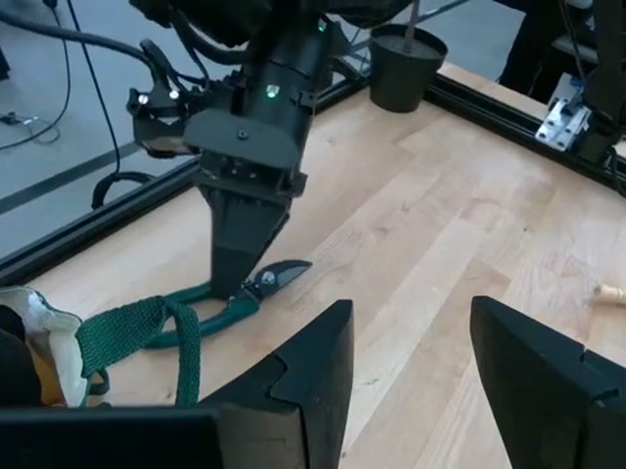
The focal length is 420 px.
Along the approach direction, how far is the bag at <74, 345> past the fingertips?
about 0.07 meters
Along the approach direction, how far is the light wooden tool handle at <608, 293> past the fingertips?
about 0.31 meters
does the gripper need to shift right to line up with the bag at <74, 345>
nope
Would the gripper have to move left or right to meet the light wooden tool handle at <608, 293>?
right
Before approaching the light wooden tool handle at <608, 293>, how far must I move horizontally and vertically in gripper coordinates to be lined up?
right: 0.25 meters; down: 0.16 meters
